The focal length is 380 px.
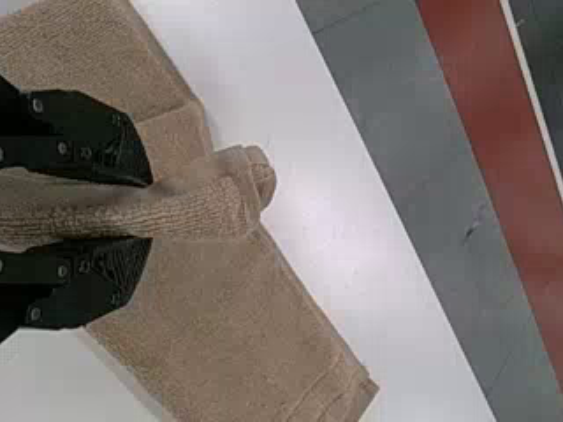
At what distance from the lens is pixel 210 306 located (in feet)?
1.105

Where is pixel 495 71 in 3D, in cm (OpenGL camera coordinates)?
(128.1, 83.9, -226.1)

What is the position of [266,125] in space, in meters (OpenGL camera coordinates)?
(-0.015, 0.086, -0.384)

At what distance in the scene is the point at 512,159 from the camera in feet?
7.655

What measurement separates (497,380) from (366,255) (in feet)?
7.348

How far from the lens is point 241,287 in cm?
35.6

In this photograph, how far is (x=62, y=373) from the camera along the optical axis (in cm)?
27.9

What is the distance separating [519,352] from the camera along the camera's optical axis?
2.315m

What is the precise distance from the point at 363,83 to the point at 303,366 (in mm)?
1450

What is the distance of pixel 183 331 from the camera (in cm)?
32.3

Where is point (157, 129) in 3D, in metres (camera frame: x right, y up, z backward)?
(-0.102, 0.068, -0.314)

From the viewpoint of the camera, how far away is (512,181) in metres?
2.322

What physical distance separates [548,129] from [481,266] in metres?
1.301

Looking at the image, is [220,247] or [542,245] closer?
[220,247]

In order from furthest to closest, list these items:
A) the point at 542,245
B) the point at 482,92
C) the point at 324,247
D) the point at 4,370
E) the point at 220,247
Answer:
the point at 542,245 > the point at 482,92 > the point at 324,247 > the point at 220,247 > the point at 4,370

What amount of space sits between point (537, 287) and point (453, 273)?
971 mm

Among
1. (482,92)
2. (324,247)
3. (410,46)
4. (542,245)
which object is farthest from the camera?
(542,245)

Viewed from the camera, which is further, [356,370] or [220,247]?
[356,370]

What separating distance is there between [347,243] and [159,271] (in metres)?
0.218

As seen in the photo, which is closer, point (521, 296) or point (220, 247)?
point (220, 247)

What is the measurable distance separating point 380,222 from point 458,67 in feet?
6.354

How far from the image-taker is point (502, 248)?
7.291 feet

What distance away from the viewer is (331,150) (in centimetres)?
43.1
